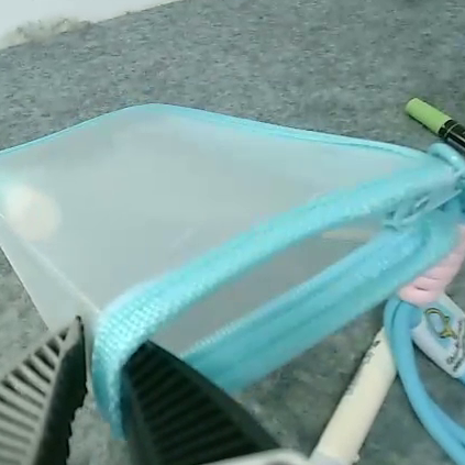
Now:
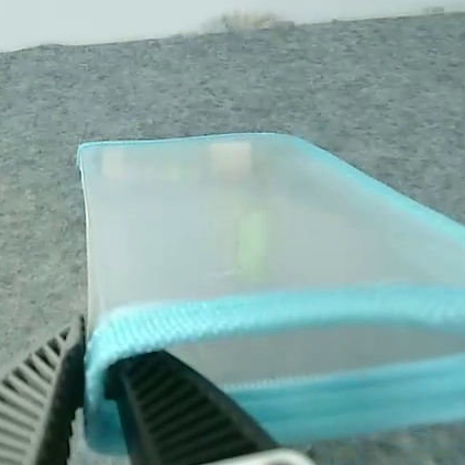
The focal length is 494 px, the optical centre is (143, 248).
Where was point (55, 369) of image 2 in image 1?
on the gripper
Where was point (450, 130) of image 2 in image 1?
[240, 94]
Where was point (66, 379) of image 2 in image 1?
on the gripper
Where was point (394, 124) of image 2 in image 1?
[191, 100]
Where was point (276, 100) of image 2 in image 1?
[83, 99]
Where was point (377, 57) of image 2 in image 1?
[169, 40]
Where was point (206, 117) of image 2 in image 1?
[17, 129]
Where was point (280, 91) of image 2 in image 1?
[86, 90]
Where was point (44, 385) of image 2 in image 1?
on the gripper
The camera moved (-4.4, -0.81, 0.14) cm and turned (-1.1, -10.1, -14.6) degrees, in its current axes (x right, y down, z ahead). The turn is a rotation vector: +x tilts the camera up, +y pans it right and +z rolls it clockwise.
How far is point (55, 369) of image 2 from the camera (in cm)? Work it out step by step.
Match in image 1: it moves with the camera, so can't triangulate
Estimated depth ≈ 10.7 cm
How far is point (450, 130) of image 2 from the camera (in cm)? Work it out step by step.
Match in image 1: (240, 94)
Lens distortion: small
Without the rotation = (240, 94) rotated by (1.1, 10.1, 14.6) degrees = (375, 117)
Disparity in x = 375 − 450 = -75 px
Pixels from centre = 375 − 143 = 232 px
Depth = (focal length × move right − pixels from centre × move ahead) / disparity = (494 × (-4.4) − 232 × 0.14) / (-75) = (-2173.6 − 32.48) / (-75) = -2206.08 / (-75) = 29.4 cm
